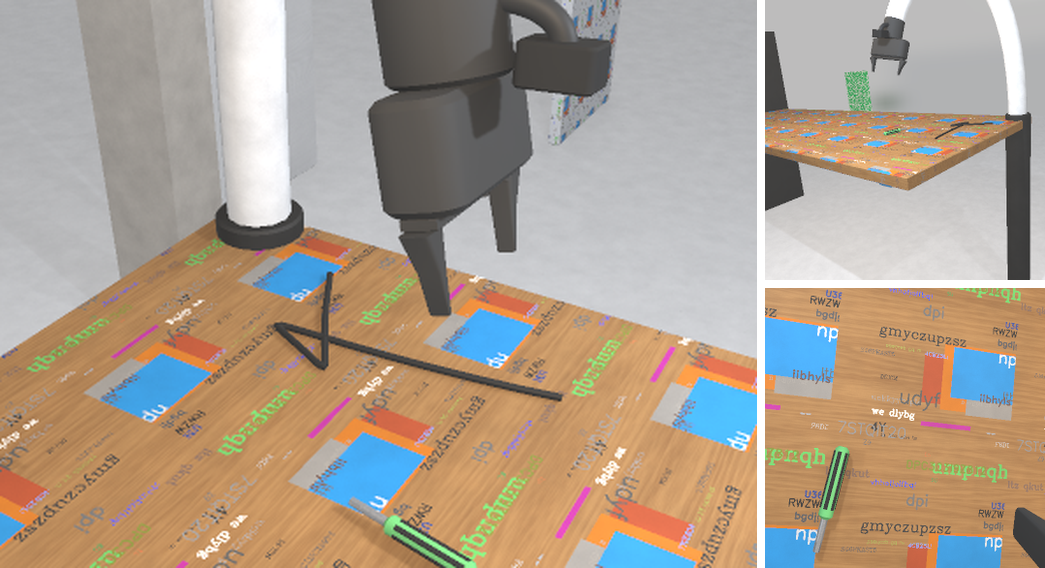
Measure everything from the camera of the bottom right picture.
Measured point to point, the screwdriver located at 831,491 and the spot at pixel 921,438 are 108 millimeters apart.
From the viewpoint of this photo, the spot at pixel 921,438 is 339 millimeters away.
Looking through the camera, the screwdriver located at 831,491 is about 295 millimeters away.
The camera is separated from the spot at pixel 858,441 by 318 millimeters.
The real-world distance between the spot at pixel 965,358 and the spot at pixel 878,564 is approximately 234 millimeters.
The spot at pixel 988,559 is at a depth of 361 millimeters.
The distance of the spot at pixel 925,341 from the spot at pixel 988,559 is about 243 millimeters.
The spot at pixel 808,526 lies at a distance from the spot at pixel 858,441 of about 96 millimeters.
